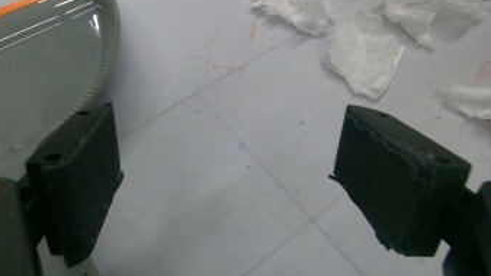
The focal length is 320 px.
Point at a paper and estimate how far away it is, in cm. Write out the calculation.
Position in the image: (366, 51)
Opposite edges: (332, 38), (395, 67)
Size in pixels = sqrt((395 - 332)**2 + (67 - 38)**2) = 69 px
Actual size ~ 4.1 cm
Depth = focal length * actual size / size in pixels = 320 * 4.1 / 69 = 19.0 cm
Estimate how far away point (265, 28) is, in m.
0.21
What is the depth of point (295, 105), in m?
0.18
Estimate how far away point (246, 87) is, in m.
0.18
